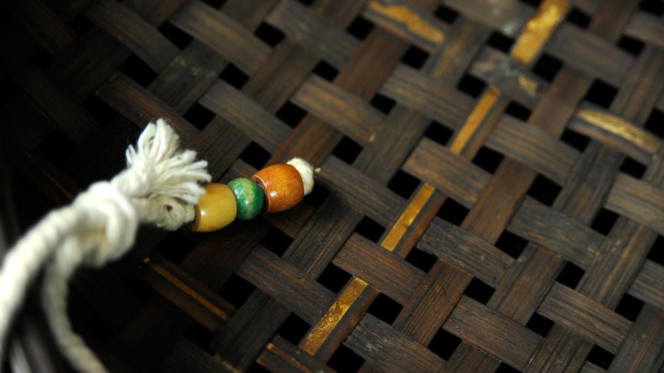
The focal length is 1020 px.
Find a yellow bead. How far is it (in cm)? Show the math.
Pixel: (215, 208)
Endpoints: (200, 231), (228, 187)
Apparent span = √((228 − 200)² + (231 − 187)²) = 52 px
True span ≈ 1.1 cm
Depth = focal length × true span / apparent span = 1020 × 1.1 / 52 = 21.6 cm
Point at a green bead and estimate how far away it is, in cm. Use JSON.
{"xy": [247, 198], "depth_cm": 21.1}
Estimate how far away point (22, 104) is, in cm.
21.7
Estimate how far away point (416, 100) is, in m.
0.241
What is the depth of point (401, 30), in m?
0.249
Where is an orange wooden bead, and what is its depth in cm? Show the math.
Pixel: (280, 186)
Endpoints: (264, 168), (295, 204)
Apparent span = √((295 − 264)² + (204 − 168)²) = 48 px
True span ≈ 1.0 cm
Depth = focal length × true span / apparent span = 1020 × 1.0 / 48 = 21.2 cm
